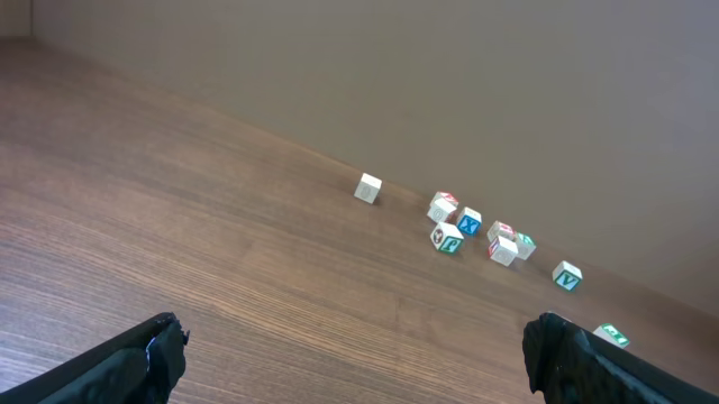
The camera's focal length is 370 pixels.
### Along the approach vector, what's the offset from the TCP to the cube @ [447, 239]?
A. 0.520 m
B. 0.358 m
B.

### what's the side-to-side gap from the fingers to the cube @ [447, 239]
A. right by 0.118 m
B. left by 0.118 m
A.

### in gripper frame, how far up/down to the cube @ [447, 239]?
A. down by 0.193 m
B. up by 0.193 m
A.

